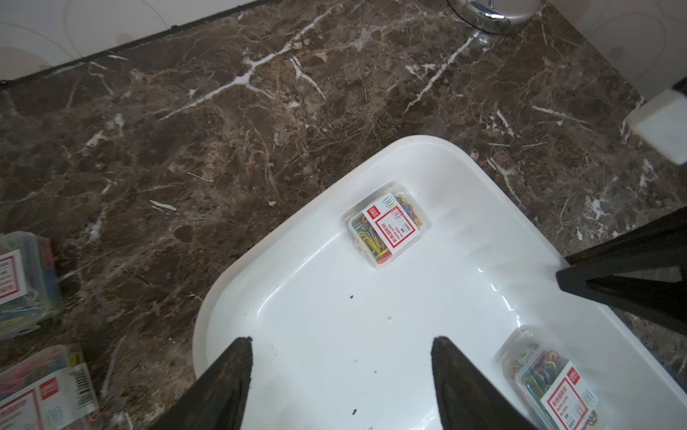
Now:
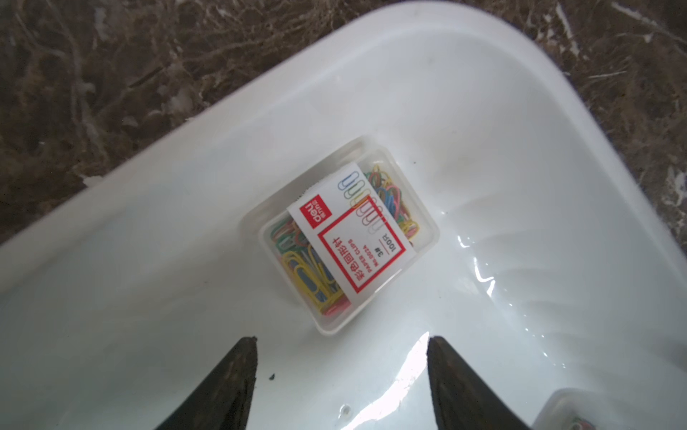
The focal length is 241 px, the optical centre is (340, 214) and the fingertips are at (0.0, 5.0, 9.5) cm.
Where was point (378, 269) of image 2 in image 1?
[403, 238]
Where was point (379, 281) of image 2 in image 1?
[404, 243]
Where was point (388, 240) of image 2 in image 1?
[406, 225]
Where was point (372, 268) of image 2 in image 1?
[400, 237]
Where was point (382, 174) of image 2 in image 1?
[402, 198]
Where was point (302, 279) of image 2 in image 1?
[367, 244]
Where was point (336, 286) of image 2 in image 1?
[384, 246]
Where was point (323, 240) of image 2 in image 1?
[377, 224]
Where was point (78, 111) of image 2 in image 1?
[267, 174]
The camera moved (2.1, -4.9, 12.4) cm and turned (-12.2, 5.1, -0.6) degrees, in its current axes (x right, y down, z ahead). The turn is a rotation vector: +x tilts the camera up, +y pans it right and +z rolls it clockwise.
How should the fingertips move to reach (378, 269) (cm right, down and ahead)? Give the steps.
In image 1: (403, 238)
Lens distortion: small
Without the rotation = (403, 238) rotated by (12.2, -5.1, 0.6) degrees = (381, 187)
Shift in y = 187 - 269 = -82 px
Pixels from centre = 187 - 214 = -27 px
Depth = (focal length · move down - pixels from centre · move ahead) / shift = (241 · (-4.9) - (-27) · 12.4) / (-82) = (-1180.9 - (-334.8)) / (-82) = -846.1 / (-82) = 10.3 cm
Right of the camera ≈ 1.6 cm
Down from the camera ≈ 2.2 cm
From the fingertips = (right, down, depth) - fingertips = (1.6, 2.2, 10.3) - (0.0, 5.0, 9.5) = (1.6, -2.8, 0.8) cm
Is that point where the fingertips would close? no
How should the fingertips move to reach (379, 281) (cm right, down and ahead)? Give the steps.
In image 1: (404, 243)
Lens distortion: small
Without the rotation = (404, 243) rotated by (12.2, -5.1, 0.6) degrees = (381, 192)
Shift in y = 192 - 281 = -89 px
Pixels from centre = 192 - 214 = -22 px
Depth = (focal length · move down - pixels from centre · move ahead) / shift = (241 · (-4.9) - (-22) · 12.4) / (-89) = (-1180.9 - (-272.8)) / (-89) = -908.1 / (-89) = 10.2 cm
Right of the camera ≈ 1.6 cm
Down from the camera ≈ 2.6 cm
From the fingertips = (right, down, depth) - fingertips = (1.6, 2.6, 10.2) - (0.0, 5.0, 9.5) = (1.6, -2.4, 0.7) cm
Is that point where the fingertips would close? no
